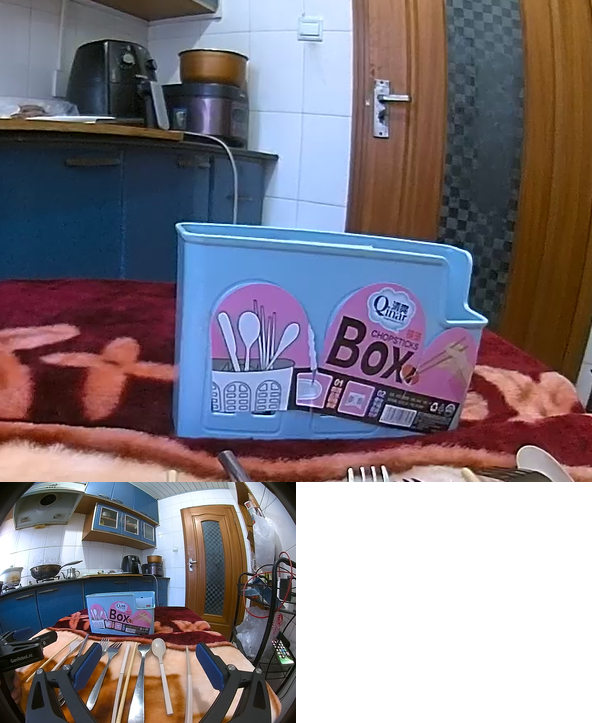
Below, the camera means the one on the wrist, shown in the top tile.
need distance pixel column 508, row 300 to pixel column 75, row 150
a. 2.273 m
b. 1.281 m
b
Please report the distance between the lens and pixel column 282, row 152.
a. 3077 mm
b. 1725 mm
b
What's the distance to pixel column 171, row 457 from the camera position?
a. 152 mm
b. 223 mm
b
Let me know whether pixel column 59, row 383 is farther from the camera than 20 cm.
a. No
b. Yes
b
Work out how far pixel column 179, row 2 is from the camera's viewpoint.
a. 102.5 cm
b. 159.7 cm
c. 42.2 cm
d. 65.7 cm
b
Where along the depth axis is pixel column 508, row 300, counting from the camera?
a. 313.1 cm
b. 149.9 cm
b
